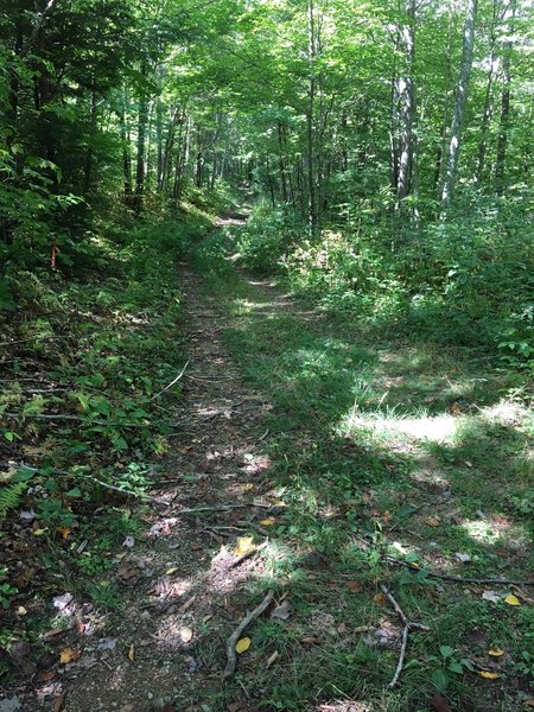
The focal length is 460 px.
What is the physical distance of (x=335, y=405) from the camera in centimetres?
526

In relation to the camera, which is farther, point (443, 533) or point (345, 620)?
point (443, 533)

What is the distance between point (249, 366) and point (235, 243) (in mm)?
13405

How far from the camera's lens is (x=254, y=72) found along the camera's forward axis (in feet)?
41.2

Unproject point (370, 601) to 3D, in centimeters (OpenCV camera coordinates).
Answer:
(65, 153, 284)

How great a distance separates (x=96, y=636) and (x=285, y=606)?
1.11 metres

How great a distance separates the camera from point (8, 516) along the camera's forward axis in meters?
3.15

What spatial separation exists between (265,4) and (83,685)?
13.7 m

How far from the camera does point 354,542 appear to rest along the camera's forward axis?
3332 millimetres

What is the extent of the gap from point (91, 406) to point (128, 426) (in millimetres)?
399

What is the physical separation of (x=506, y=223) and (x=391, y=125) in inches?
435

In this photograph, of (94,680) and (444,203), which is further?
(444,203)

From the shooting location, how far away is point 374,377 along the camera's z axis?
6160 millimetres

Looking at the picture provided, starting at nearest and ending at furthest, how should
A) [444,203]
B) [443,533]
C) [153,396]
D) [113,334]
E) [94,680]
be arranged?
[94,680]
[443,533]
[153,396]
[113,334]
[444,203]

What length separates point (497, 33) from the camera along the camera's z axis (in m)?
15.0

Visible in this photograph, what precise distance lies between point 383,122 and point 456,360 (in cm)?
1581

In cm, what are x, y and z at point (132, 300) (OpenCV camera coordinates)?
(-242, -99, 819)

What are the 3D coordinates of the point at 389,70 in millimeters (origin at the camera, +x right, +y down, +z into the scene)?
(3522, -8184, 13086)

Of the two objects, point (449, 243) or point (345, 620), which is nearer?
point (345, 620)

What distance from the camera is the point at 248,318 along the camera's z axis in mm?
9148

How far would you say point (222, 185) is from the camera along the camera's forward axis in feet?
130

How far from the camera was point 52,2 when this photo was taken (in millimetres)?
6148

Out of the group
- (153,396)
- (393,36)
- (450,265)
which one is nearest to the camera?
(153,396)
